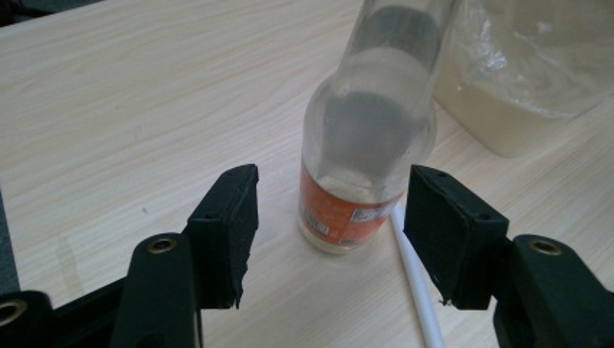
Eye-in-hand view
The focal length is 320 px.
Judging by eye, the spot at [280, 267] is 23.3 centimetres from the camera.
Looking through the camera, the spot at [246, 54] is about 34.7 centimetres away.
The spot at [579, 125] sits 31.7 centimetres from the camera.
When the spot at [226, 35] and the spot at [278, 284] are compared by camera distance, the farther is the spot at [226, 35].
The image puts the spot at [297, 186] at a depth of 26.8 centimetres.
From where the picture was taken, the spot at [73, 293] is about 21.7 centimetres away.
